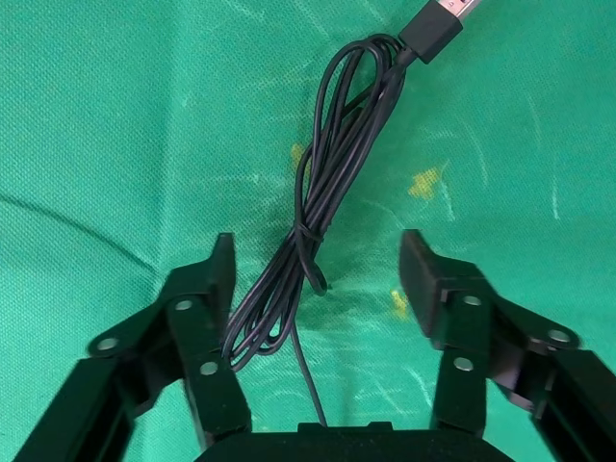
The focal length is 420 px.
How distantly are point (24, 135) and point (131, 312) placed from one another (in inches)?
3.18

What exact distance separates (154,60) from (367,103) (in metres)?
0.082

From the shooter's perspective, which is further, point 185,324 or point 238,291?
point 238,291

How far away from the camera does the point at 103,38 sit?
0.150 m

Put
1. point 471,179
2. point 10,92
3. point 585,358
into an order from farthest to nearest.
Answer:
1. point 471,179
2. point 10,92
3. point 585,358

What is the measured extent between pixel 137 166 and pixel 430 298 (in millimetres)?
120

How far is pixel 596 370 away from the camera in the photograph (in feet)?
0.305

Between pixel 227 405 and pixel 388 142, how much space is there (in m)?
0.136

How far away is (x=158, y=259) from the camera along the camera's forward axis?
0.174 meters

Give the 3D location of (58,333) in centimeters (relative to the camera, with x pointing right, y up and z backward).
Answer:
(-10.6, -4.4, -17.3)

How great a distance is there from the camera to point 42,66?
14.8 cm

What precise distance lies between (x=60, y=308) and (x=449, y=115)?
0.186 metres

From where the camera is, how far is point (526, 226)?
21.0 centimetres

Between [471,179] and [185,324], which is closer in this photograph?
[185,324]

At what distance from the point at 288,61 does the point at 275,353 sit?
13.0 centimetres

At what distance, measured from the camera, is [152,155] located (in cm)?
16.4

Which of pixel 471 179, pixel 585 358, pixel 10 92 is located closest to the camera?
pixel 585 358

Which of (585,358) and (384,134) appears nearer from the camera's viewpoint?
(585,358)

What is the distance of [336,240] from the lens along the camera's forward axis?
190mm

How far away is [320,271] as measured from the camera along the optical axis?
18.7cm

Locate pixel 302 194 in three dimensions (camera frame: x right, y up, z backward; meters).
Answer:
(-0.002, 0.015, -0.173)

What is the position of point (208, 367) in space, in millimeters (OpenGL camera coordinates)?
(-21, -29, -89)

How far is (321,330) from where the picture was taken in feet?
0.657
